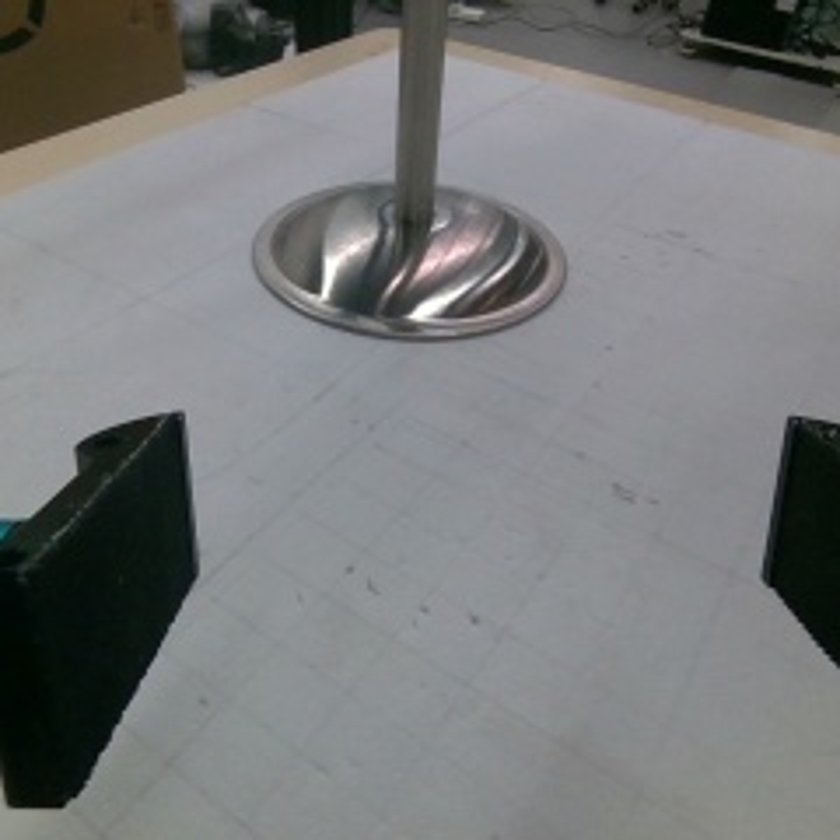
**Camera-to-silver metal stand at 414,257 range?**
35.0 centimeters.

